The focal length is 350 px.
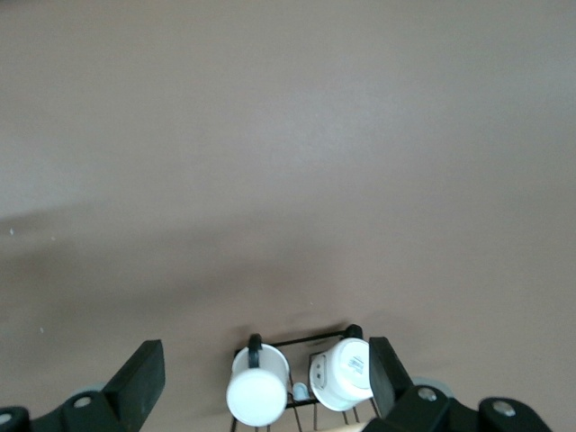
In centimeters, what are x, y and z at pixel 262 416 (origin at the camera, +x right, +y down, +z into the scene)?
(-4.0, 28.5, 49.6)

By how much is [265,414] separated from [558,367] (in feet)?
1.919

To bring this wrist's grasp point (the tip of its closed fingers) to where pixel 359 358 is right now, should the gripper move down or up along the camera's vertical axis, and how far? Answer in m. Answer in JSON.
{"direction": "down", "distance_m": 0.144}

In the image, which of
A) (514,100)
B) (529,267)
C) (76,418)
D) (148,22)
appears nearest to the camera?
(76,418)

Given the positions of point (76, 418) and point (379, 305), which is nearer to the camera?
point (76, 418)

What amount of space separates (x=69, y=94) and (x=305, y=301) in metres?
0.537

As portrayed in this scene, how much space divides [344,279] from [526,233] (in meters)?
0.346

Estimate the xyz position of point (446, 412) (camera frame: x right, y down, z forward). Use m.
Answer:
(0.044, 0.055, 0.097)

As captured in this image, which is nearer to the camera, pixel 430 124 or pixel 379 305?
pixel 430 124

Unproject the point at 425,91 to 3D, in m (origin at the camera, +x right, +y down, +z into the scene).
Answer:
(0.230, -0.215, 0.591)

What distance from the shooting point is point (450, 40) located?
0.581 metres

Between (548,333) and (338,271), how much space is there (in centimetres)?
42.6

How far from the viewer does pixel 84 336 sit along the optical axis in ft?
2.081

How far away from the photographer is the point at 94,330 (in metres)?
0.634

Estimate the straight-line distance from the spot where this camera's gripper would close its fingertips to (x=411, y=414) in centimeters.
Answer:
8.2

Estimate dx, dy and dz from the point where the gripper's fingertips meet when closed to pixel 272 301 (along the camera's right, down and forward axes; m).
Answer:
(-0.022, 0.093, 0.474)

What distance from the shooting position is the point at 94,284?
622 mm

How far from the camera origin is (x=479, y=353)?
663 millimetres

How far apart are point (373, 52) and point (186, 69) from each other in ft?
1.027

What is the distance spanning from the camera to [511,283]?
645 millimetres

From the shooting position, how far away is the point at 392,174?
61.0 cm

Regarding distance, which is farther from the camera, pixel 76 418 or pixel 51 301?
pixel 51 301

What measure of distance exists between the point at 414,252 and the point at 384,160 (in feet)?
0.575

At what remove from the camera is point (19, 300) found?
62.3 centimetres

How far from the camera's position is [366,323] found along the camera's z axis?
2.127ft

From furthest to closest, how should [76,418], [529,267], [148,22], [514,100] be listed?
1. [529,267]
2. [514,100]
3. [148,22]
4. [76,418]

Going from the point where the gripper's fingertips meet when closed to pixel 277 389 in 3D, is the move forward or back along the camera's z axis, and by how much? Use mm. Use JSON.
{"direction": "forward", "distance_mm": 332}
